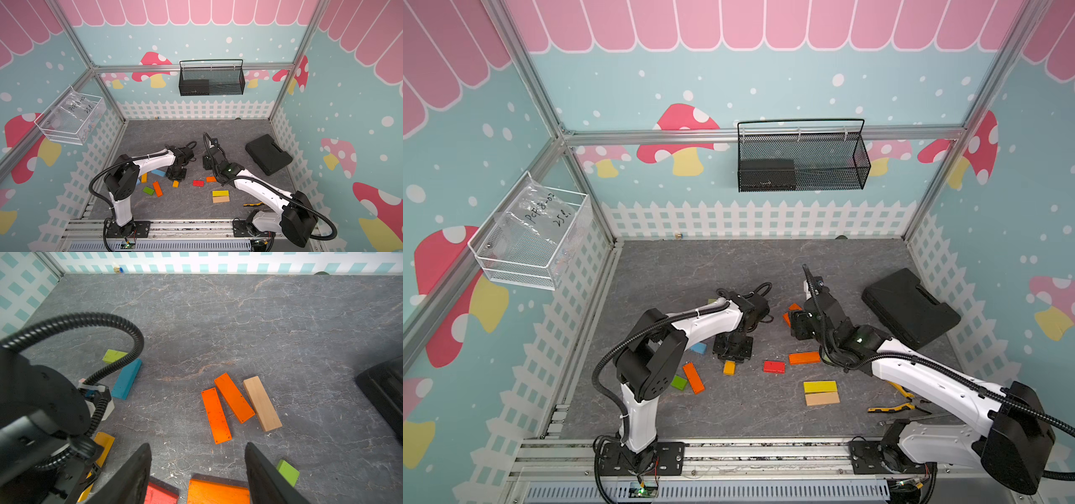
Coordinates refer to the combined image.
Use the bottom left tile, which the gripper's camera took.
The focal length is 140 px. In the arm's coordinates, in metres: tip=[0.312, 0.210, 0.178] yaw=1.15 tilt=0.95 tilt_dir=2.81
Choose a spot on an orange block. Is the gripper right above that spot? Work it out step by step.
Orange block: at (217, 491)
Going straight down, the gripper lands at: (211, 454)
Gap right in the picture ≈ 0.008 m
Gap up in the picture ≈ -0.046 m
Picture right, in the arm's axes = (cos(yaw), sin(yaw)) = (cos(1.15), sin(1.15)) = (0.408, 0.913)
Picture up, in the arm's axes = (-sin(yaw), cos(yaw)) = (-0.913, 0.408)
Move = gap right × picture right + gap up × picture up = 0.008 × (0.408, 0.913) + (-0.046) × (-0.913, 0.408) = (0.045, -0.011) m
Goal = tip + move = (0.312, 0.210) + (0.045, -0.011) = (0.357, 0.199) m
Distance to move = √(0.045² + (-0.011)²) = 0.046 m
Lined up (within 0.02 m)? 0.046 ≥ 0.02, so no
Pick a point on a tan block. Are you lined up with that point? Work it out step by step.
Tan block: at (261, 404)
Going straight down, the gripper lands at: (211, 454)
Gap right in the picture ≈ 0.093 m
Gap up in the picture ≈ 0.076 m
Picture right, in the arm's axes = (cos(yaw), sin(yaw)) = (cos(1.15), sin(1.15)) = (0.408, 0.913)
Picture up, in the arm's axes = (-sin(yaw), cos(yaw)) = (-0.913, 0.408)
Move = gap right × picture right + gap up × picture up = 0.093 × (0.408, 0.913) + 0.076 × (-0.913, 0.408) = (-0.031, 0.116) m
Goal = tip + move = (0.312, 0.210) + (-0.031, 0.116) = (0.281, 0.326) m
Distance to move = √((-0.031)² + 0.116²) = 0.120 m
Lined up (within 0.02 m)? 0.120 ≥ 0.02, so no
